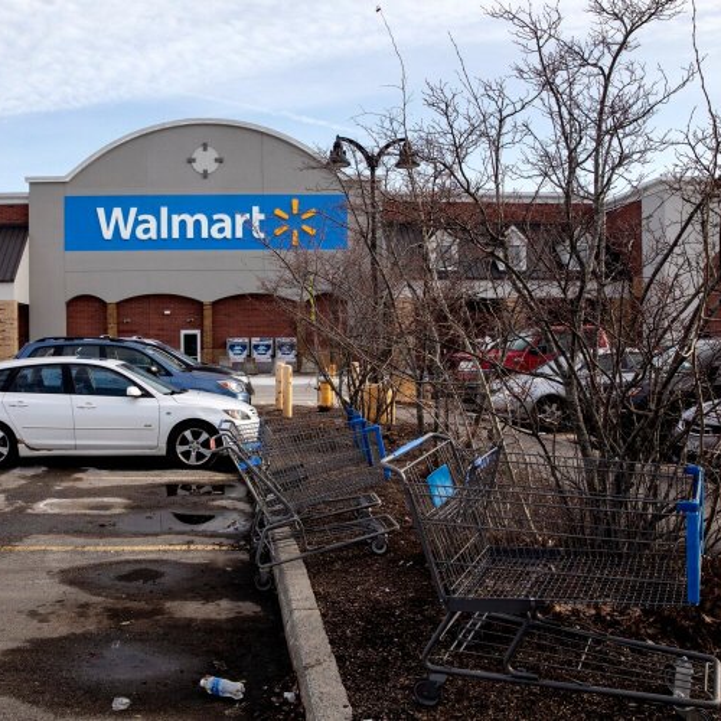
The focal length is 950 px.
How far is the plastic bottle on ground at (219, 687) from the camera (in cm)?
469.5
